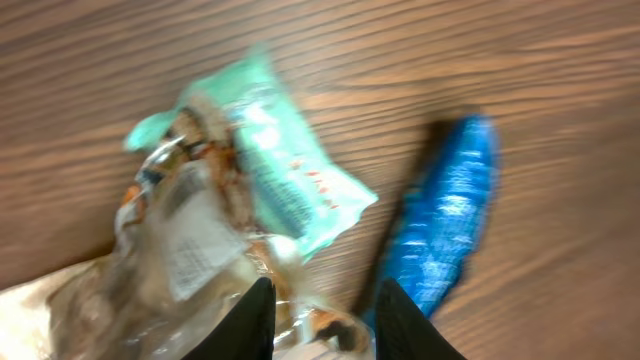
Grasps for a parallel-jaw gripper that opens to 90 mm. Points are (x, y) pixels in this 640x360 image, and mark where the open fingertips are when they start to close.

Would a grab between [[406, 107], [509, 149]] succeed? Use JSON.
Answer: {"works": false, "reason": "off_balance"}

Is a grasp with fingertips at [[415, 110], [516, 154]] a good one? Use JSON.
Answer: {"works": false, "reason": "off_balance"}

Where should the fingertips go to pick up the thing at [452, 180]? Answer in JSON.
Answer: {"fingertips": [[390, 150], [493, 195]]}

